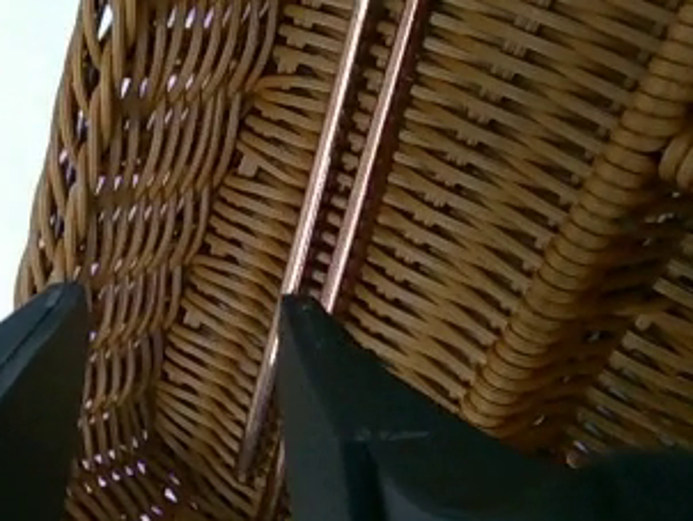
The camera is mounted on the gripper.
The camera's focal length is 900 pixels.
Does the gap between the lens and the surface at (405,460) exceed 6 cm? yes
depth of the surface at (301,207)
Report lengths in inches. 9.6 in
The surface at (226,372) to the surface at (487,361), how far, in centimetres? 12.9 cm
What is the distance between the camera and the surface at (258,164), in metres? 0.253 m
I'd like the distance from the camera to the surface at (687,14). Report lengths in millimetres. 136 mm
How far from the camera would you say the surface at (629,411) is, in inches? 8.2 in
